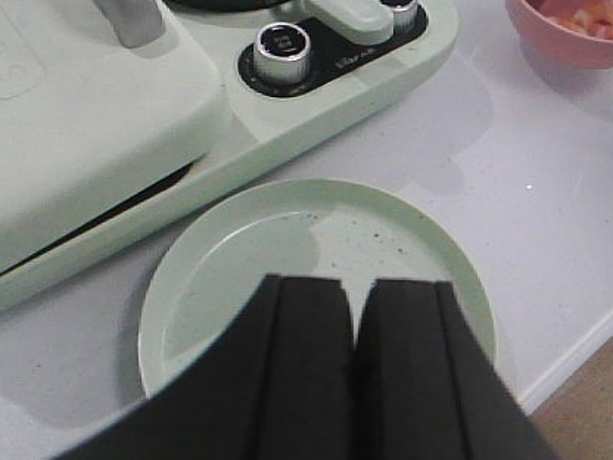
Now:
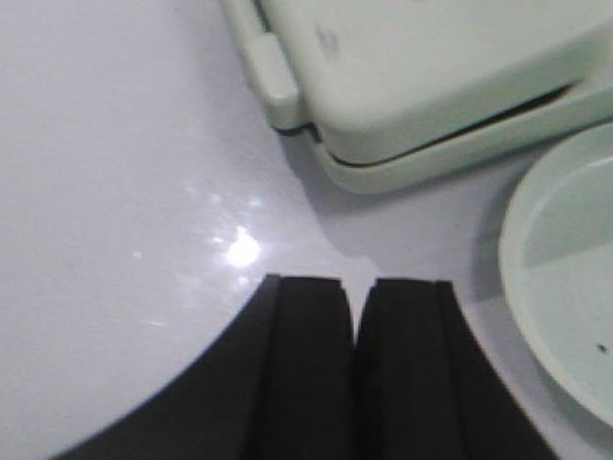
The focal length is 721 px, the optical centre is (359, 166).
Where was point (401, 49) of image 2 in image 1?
out of view
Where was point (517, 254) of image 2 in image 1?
[164, 345]
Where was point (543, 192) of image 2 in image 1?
[184, 273]
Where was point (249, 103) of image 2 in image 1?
out of view
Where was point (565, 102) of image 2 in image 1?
[188, 181]
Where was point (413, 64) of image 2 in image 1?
[3, 170]
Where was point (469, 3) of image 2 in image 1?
[63, 96]
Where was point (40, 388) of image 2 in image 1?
out of view
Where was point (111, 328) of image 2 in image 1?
out of view
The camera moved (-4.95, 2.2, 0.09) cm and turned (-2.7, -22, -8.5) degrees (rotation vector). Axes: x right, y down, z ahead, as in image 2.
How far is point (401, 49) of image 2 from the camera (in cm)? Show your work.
Match in image 1: out of view, so can't triangulate
Depth ≈ 35.7 cm
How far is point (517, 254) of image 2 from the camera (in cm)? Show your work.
Match in image 1: (164, 345)
Lens distortion: small
Corrected for the turn = (164, 345) rotated by (2.7, 22, 8.5) degrees = (425, 295)
Disparity in x = 425 − 517 = -92 px
Pixels from centre = 425 − 359 = 66 px
Depth = (focal length × move right − pixels from centre × move ahead) ÷ disparity = (721 × (-4.95) − 66 × 0.09) ÷ (-92) = (-3568.95 − 5.94) ÷ (-92) = -3574.89 ÷ (-92) = 38.9 cm
